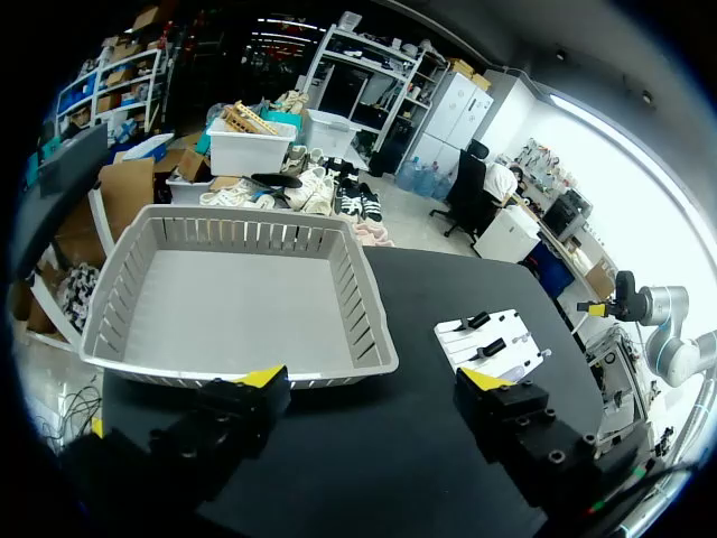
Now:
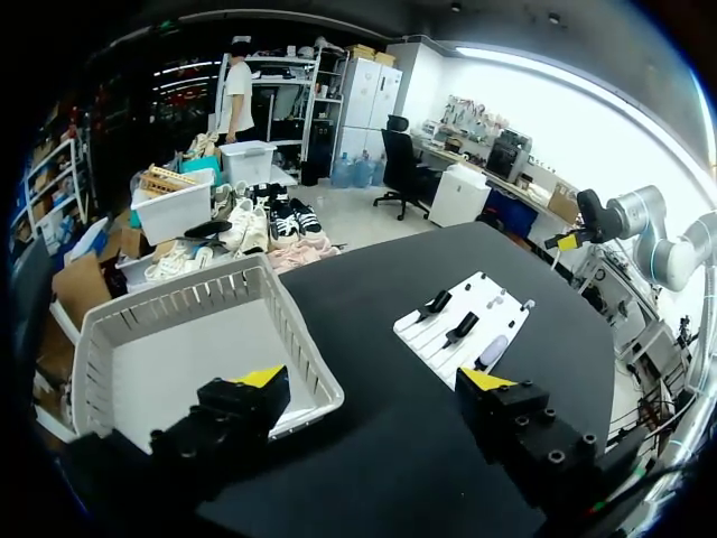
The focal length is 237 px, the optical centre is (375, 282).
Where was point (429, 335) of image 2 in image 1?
[462, 345]
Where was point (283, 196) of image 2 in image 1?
[354, 177]
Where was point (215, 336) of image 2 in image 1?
[274, 277]
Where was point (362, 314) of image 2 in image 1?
[412, 306]
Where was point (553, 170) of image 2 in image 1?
[602, 244]
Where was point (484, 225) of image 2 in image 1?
[527, 271]
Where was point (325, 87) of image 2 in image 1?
[417, 89]
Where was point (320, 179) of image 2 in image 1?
[385, 174]
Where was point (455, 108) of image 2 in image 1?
[532, 151]
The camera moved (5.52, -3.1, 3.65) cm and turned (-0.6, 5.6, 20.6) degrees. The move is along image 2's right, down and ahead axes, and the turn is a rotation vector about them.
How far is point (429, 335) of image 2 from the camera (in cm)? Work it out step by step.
In image 1: (462, 345)
Lens distortion: small
With the camera's turn undone = (462, 345) rotated by (0.6, -5.6, -20.6) degrees = (452, 311)
Disparity in y = 311 - 335 = -24 px
Pixels from centre = 311 - 282 = 29 px
Depth = (focal length * move down - pixels from centre * move ahead) / disparity = (237 * (-3.1) - 29 * 3.65) / (-24) = (-734.7 - 105.85) / (-24) = -840.55 / (-24) = 35.0 cm
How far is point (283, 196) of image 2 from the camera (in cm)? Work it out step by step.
In image 1: (354, 177)
Lens distortion: too large to triangulate
Estimated depth ~ 105.5 cm
